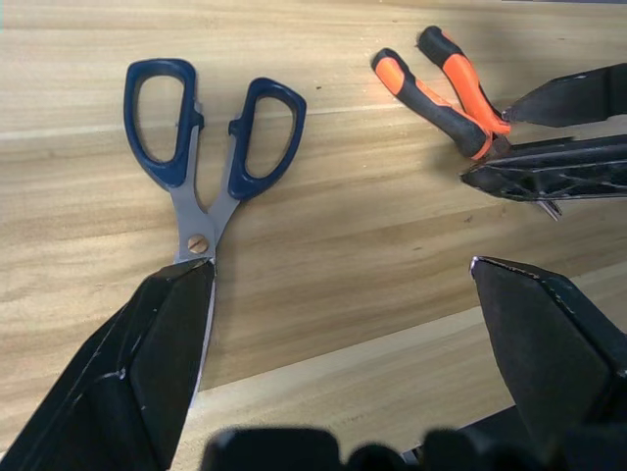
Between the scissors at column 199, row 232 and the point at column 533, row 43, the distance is 308mm.
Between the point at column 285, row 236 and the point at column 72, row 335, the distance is 106mm.
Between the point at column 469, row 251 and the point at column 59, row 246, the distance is 216mm.
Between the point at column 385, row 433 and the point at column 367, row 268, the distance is 81mm.
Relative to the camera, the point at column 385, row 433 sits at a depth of 184mm.
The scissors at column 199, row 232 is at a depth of 186mm.
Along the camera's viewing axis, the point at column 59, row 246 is 174mm out.
